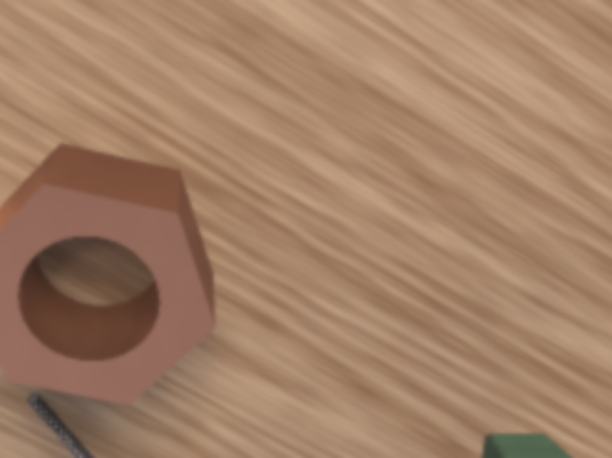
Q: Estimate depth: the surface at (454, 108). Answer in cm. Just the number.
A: 17.6
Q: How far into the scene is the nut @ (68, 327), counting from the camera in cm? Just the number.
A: 17.5
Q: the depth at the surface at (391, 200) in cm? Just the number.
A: 18.3
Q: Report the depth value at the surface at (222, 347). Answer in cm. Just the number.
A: 19.2
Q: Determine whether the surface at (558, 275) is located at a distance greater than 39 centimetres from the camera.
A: no
